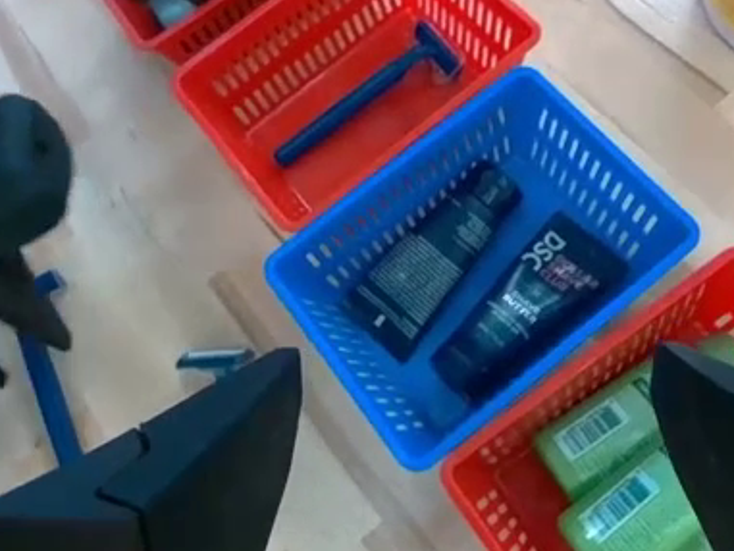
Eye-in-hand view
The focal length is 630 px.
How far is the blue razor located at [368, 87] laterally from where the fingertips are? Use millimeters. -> 46 millimeters left
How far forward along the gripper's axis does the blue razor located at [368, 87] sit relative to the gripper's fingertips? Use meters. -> 0.262 meters
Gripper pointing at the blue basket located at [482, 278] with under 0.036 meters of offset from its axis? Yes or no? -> No
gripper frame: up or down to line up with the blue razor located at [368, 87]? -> Up
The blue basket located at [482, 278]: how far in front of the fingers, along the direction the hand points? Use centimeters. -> 19.5 centimeters
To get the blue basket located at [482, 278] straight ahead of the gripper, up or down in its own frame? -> Down
